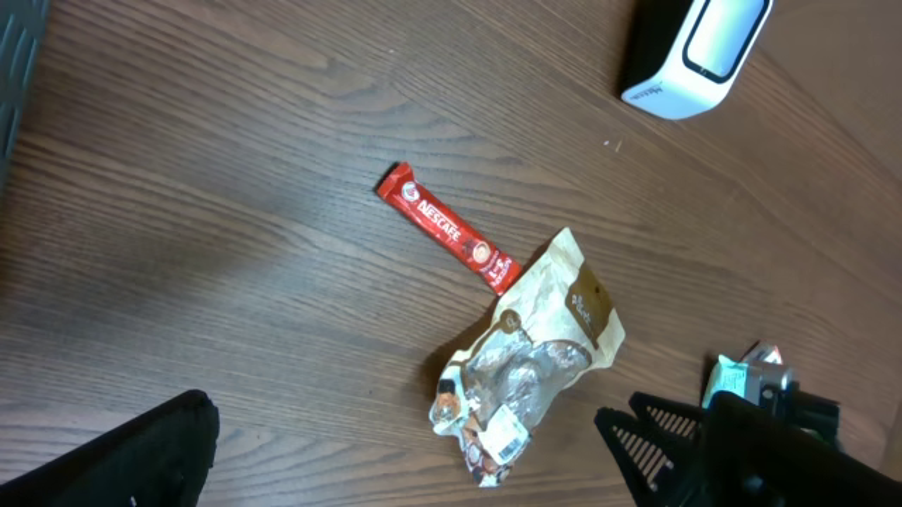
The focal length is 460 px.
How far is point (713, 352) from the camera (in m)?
0.584
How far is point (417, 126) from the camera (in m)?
0.373
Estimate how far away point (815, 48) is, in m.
0.596
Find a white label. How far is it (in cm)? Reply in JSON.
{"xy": [505, 435], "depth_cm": 42.0}
